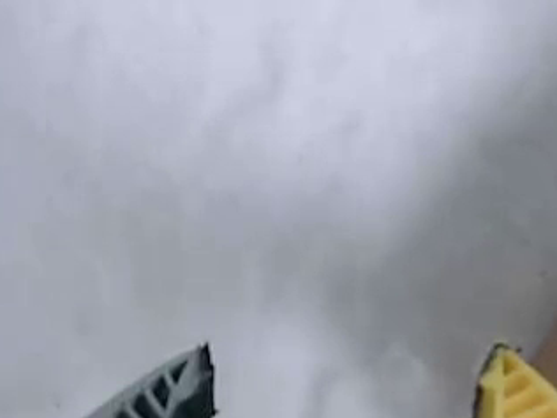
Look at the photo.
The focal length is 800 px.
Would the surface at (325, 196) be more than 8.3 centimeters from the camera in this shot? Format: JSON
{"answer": true}
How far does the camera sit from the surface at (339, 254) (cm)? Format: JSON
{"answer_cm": 16.2}
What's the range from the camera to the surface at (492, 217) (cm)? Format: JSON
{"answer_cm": 16.6}
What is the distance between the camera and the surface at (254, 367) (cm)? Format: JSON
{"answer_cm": 15.9}
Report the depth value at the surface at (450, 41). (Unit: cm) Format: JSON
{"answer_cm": 16.9}
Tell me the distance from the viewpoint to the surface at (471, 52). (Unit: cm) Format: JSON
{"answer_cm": 16.9}
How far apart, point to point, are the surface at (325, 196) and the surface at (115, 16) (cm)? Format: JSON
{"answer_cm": 5.6}
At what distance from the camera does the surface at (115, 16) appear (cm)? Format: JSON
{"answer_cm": 16.2}
